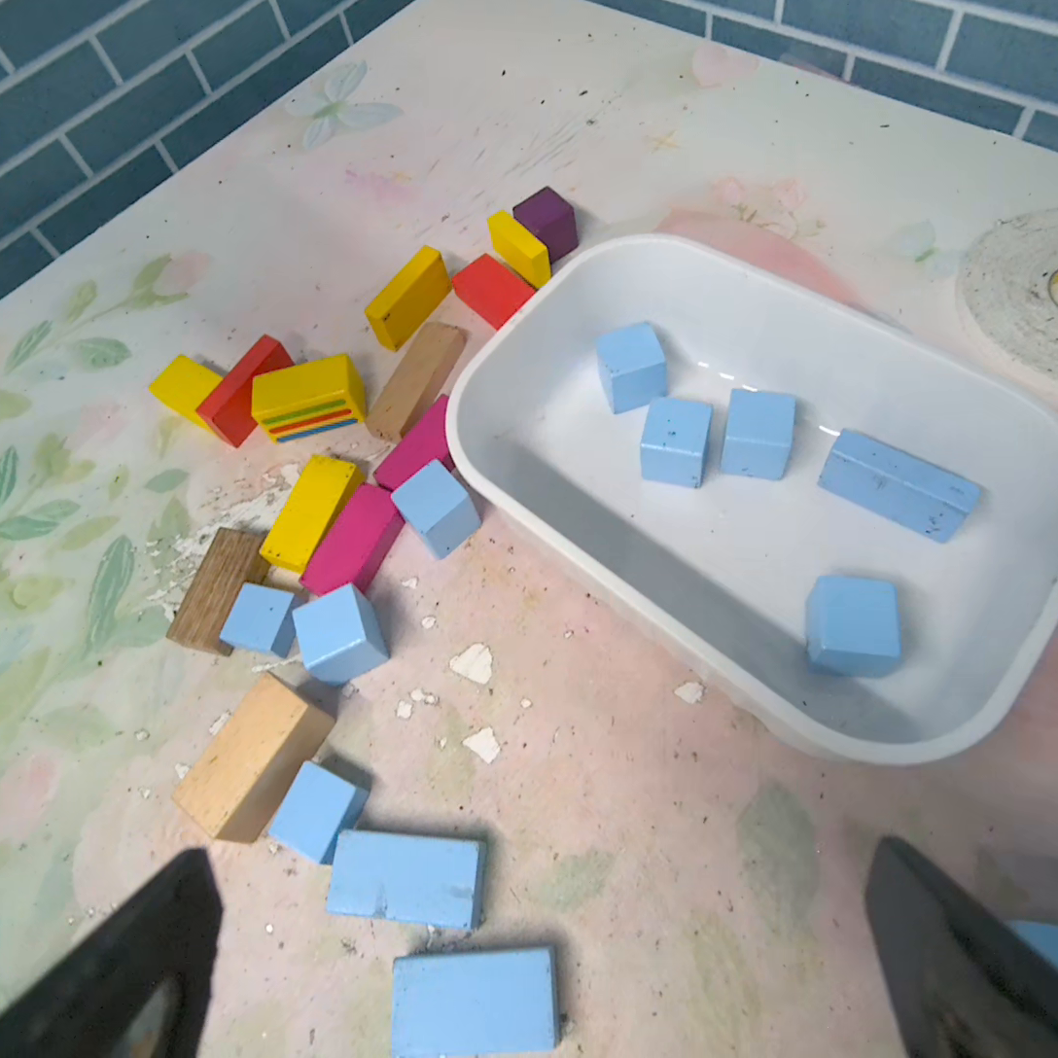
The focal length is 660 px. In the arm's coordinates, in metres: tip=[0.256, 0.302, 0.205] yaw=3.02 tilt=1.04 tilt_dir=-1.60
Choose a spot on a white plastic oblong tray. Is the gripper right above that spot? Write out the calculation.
White plastic oblong tray: at (714, 557)
Spot straight below the gripper: (605, 921)
Offset right in the picture ≈ 0.060 m
Offset up in the picture ≈ 0.140 m
Picture right, in the arm's axes = (cos(yaw), sin(yaw)) = (cos(3.02), sin(3.02)) = (-0.993, 0.121)
Picture up, in the arm's axes = (-sin(yaw), cos(yaw)) = (-0.121, -0.993)
Move = offset right × picture right + offset up × picture up = 0.060 × (-0.993, 0.121) + 0.140 × (-0.121, -0.993) = (-0.077, -0.132) m
Target = tip + move = (0.256, 0.302) + (-0.077, -0.132) = (0.179, 0.170) m
Distance to move = √((-0.077)² + (-0.132)²) = 0.153 m
Lined up (within 0.02 m)? 0.153 ≥ 0.02, so no
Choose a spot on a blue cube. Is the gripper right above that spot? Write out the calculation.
Blue cube: at (759, 428)
Spot straight below the gripper: (605, 921)
Offset right in the picture ≈ 0.086 m
Offset up in the picture ≈ 0.187 m
Picture right, in the arm's axes = (cos(yaw), sin(yaw)) = (cos(3.02), sin(3.02)) = (-0.993, 0.121)
Picture up, in the arm's axes = (-sin(yaw), cos(yaw)) = (-0.121, -0.993)
Move = offset right × picture right + offset up × picture up = 0.086 × (-0.993, 0.121) + 0.187 × (-0.121, -0.993) = (-0.108, -0.175) m
Target = tip + move = (0.256, 0.302) + (-0.108, -0.175) = (0.148, 0.127) m
Distance to move = √((-0.108)² + (-0.175)²) = 0.206 m
Lined up (within 0.02 m)? 0.206 ≥ 0.02, so no
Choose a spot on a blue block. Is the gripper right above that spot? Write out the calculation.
Blue block: at (876, 476)
Spot straight below the gripper: (605, 921)
Offset right in the picture ≈ 0.133 m
Offset up in the picture ≈ 0.159 m
Picture right, in the arm's axes = (cos(yaw), sin(yaw)) = (cos(3.02), sin(3.02)) = (-0.993, 0.121)
Picture up, in the arm's axes = (-sin(yaw), cos(yaw)) = (-0.121, -0.993)
Move = offset right × picture right + offset up × picture up = 0.133 × (-0.993, 0.121) + 0.159 × (-0.121, -0.993) = (-0.151, -0.142) m
Target = tip + move = (0.256, 0.302) + (-0.151, -0.142) = (0.105, 0.160) m
Distance to move = √((-0.151)² + (-0.142)²) = 0.207 m
Lined up (within 0.02 m)? 0.207 ≥ 0.02, so no
